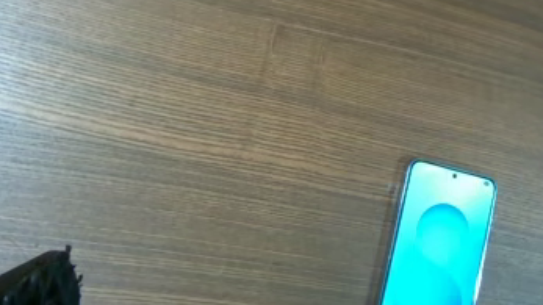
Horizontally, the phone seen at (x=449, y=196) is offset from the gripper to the right.
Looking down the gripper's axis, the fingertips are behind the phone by 8.8 in.
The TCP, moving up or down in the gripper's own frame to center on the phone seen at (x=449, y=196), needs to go 5.7 in down.
